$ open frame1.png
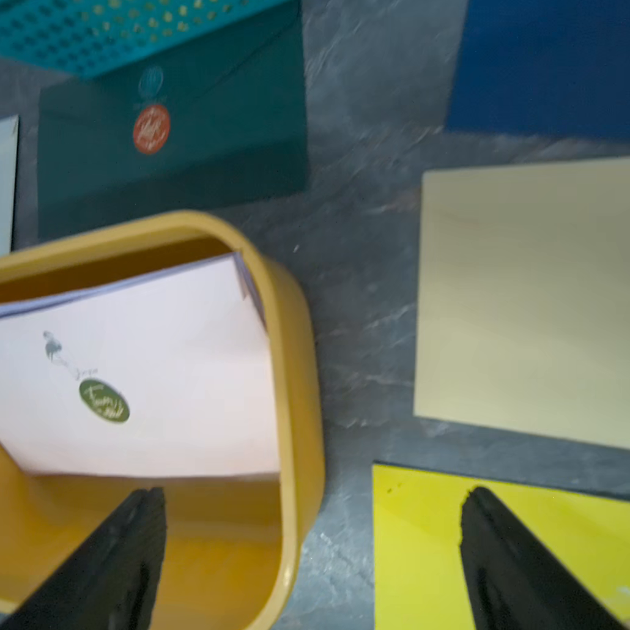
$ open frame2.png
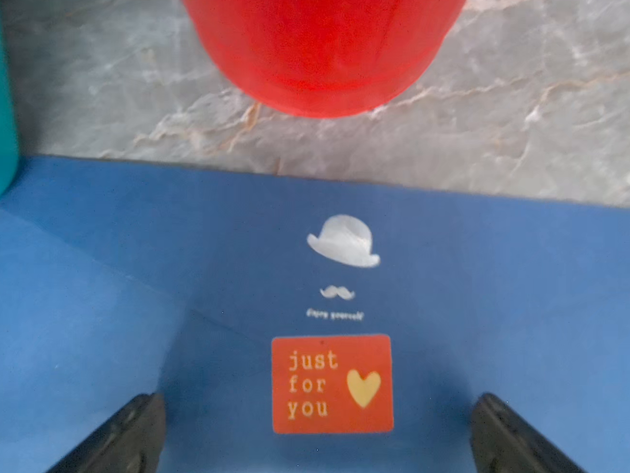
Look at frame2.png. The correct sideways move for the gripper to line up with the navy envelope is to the left.
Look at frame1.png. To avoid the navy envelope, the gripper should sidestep left.
